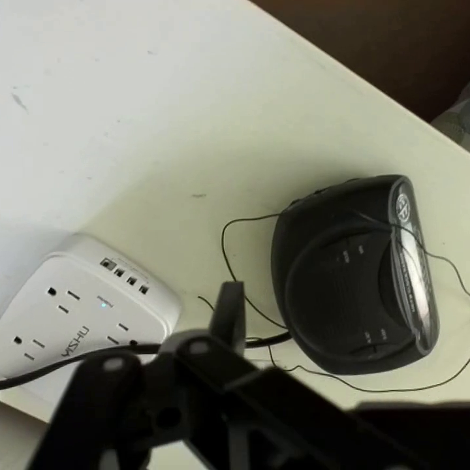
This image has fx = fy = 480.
Q: For the radio to come late in a sideways sweep across the picture, which side should the sweep start on, left or right?
A: left
Q: If the radio slid steadily leftward across the picture while the strip stayed put, would their side-to-side gap shrink at first?
A: yes
Q: Compared with the left side of the image, does the right side show less or more of the strip?
A: less
